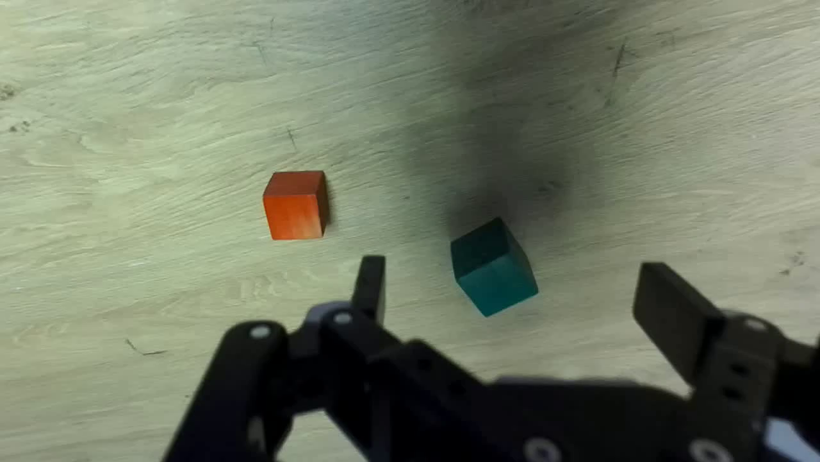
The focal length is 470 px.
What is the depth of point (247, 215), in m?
0.38
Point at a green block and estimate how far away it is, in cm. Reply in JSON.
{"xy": [491, 264], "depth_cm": 35.3}
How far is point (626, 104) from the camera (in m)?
0.34
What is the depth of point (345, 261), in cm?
40.7
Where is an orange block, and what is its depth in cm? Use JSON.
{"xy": [295, 197], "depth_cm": 33.6}
